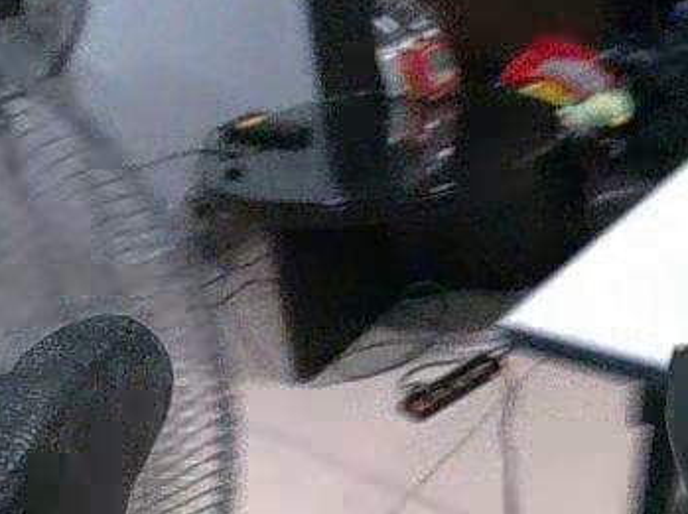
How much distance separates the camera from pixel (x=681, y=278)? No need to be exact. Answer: That's 46 centimeters.
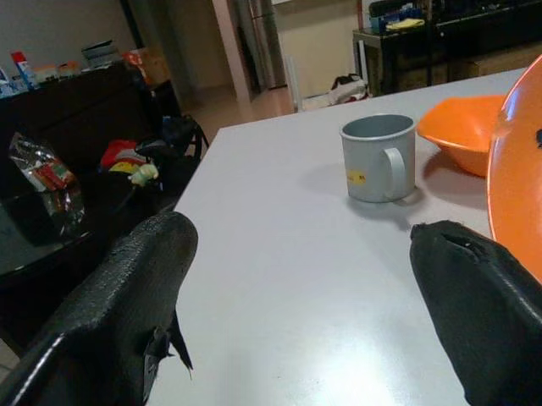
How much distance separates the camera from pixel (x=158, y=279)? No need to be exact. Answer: That's 8 centimeters.
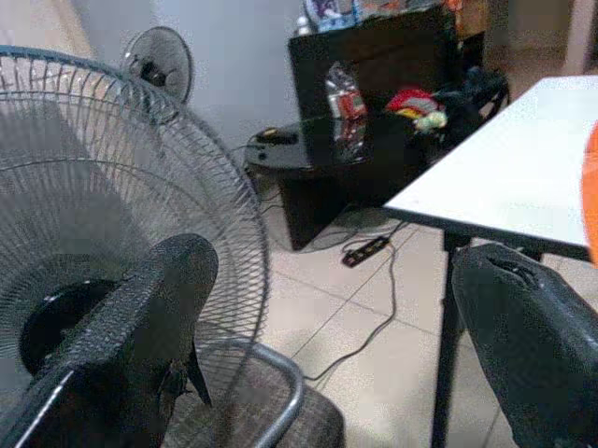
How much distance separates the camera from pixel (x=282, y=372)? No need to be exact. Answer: That's 59 centimeters.
